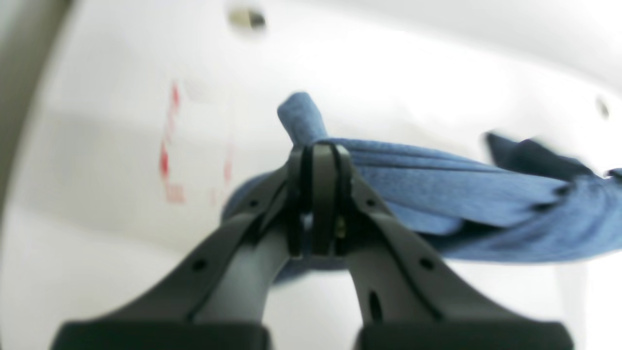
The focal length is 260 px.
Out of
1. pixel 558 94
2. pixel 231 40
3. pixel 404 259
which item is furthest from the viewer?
pixel 558 94

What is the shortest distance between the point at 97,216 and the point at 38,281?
0.078m

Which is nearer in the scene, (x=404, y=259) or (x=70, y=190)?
(x=404, y=259)

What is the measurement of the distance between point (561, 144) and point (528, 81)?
136 millimetres

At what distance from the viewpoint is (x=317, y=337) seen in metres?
0.313

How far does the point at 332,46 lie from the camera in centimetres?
42.3

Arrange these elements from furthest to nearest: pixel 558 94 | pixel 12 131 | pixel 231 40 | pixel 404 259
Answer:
pixel 558 94, pixel 231 40, pixel 12 131, pixel 404 259

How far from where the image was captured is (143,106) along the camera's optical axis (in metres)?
0.329

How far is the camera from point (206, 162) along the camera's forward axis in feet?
1.083

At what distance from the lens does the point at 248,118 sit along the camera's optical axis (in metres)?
0.358

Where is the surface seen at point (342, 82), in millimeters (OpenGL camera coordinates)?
(40, 148, -409)

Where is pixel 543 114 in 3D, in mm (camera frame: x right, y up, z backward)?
(435, 121, -499)

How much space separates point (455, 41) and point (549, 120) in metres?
0.236

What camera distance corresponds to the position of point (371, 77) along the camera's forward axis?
42.5 centimetres

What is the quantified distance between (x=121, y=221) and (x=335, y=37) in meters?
0.395

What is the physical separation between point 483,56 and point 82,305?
2.305 feet

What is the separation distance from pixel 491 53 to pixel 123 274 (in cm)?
68.5

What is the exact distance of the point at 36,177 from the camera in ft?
0.925

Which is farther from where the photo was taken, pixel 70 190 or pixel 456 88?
pixel 456 88

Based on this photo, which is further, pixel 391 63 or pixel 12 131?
pixel 391 63

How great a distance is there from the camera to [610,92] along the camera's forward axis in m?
0.572

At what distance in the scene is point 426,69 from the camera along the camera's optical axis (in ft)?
1.500

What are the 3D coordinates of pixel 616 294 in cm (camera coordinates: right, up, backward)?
(50.1, -19.5, -42.7)
